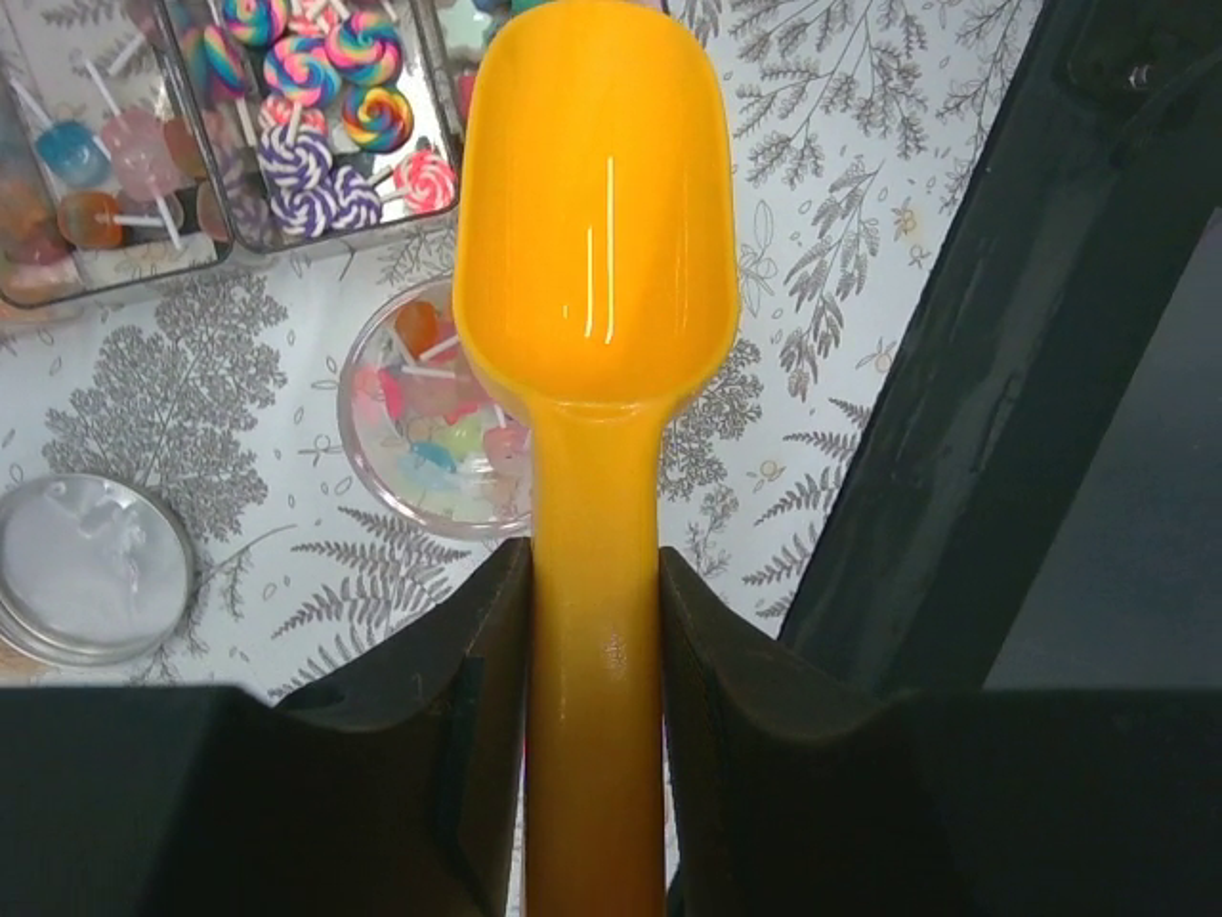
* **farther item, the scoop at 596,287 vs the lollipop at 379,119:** The lollipop.
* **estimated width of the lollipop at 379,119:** 3 centimetres.
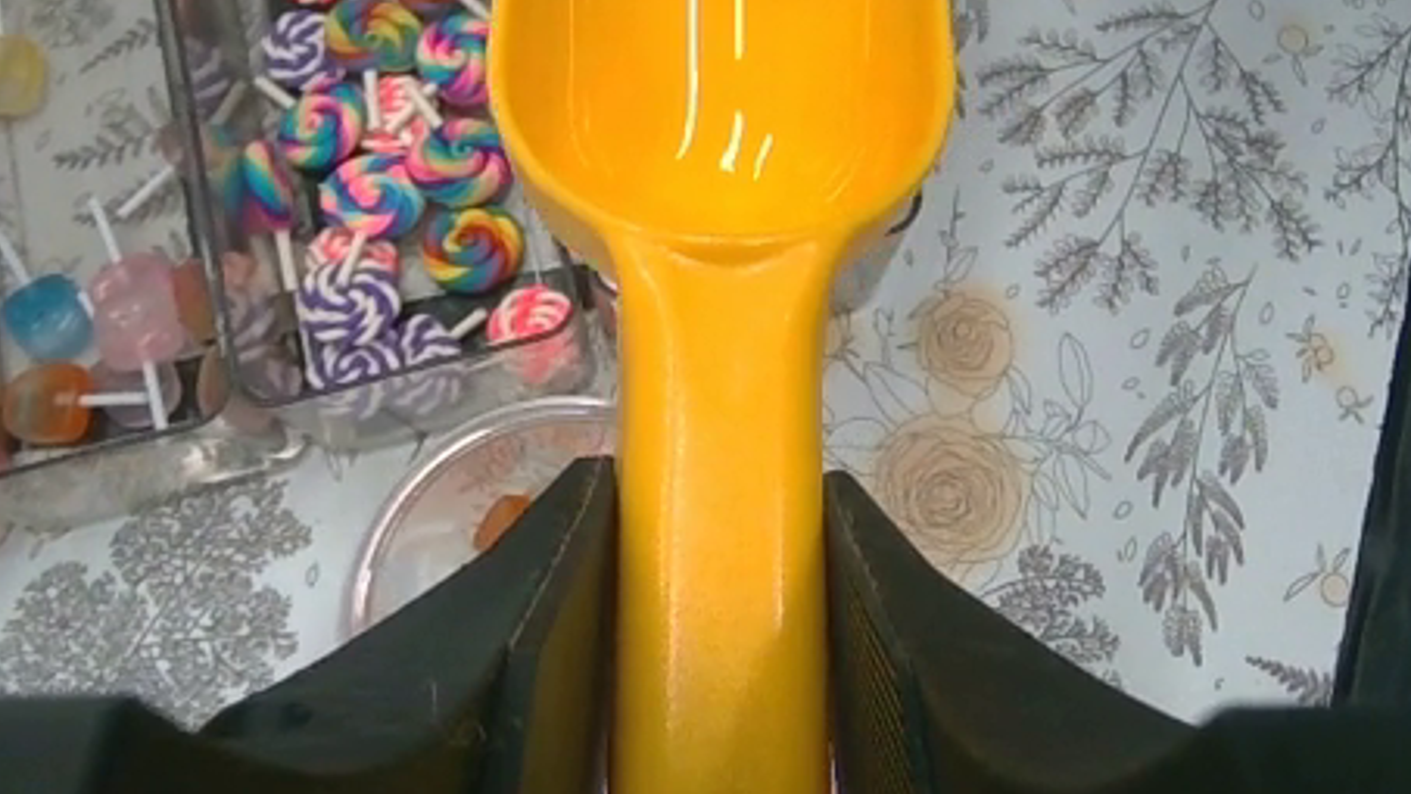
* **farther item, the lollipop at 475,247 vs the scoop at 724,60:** The lollipop.
